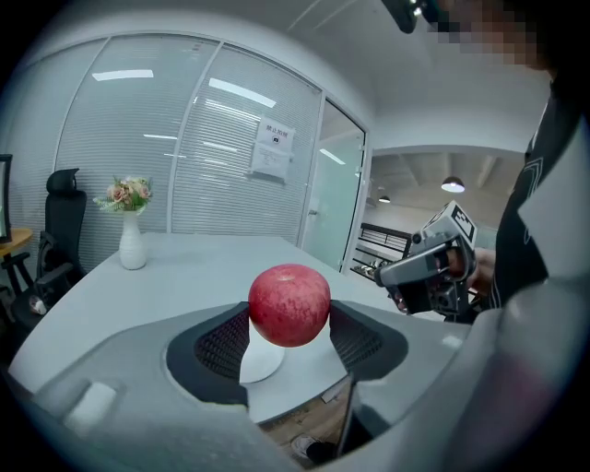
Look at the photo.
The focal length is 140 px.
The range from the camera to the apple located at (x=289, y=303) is 10 cm.
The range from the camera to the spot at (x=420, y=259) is 12 cm.
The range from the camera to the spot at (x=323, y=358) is 22 cm.
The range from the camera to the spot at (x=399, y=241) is 191 cm.
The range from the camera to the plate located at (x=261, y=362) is 19 cm.
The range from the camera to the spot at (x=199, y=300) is 31 cm.
